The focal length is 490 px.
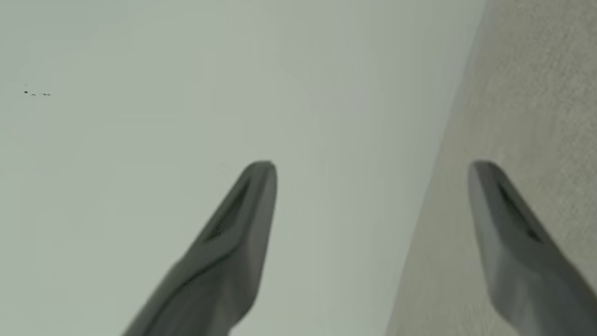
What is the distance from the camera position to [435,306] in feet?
1.332

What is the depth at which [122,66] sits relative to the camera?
0.669m

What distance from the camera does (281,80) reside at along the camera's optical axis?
2.179 ft

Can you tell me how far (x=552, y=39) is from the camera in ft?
0.812

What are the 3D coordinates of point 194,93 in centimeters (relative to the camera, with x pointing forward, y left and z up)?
(68.6, 14.1, 10.3)

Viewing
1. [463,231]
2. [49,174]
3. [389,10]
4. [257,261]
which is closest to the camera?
[257,261]

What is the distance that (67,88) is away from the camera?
0.694m

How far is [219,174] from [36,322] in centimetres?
50.6

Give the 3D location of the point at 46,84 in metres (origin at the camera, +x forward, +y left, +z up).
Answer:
(0.693, 0.338, 0.113)

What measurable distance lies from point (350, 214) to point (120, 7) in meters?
0.444

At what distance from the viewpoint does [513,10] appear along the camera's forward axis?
0.312 metres

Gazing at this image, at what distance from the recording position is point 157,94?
68.9 cm

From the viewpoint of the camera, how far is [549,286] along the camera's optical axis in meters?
0.072

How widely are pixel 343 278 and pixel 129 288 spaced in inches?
14.94

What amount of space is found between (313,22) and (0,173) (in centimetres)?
52.9

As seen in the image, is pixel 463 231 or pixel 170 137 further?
pixel 170 137

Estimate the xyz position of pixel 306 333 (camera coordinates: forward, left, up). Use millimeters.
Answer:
(963, -17, -323)

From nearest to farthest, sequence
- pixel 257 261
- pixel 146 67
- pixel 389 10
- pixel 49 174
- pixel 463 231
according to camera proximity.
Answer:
pixel 257 261, pixel 463 231, pixel 389 10, pixel 146 67, pixel 49 174

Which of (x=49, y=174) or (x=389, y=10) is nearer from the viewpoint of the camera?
(x=389, y=10)

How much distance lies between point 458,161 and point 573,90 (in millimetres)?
170

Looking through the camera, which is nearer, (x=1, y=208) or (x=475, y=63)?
(x=475, y=63)

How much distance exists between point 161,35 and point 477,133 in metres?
0.448

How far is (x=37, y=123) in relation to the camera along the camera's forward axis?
2.388 ft
